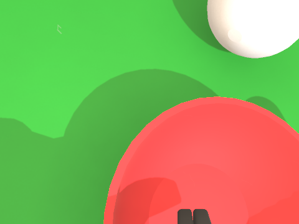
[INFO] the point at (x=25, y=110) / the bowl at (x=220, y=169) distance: 102 millimeters.
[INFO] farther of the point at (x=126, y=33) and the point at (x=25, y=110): The point at (x=126, y=33).
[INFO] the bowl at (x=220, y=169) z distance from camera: 147 millimeters.
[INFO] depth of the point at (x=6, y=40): 143 millimeters.
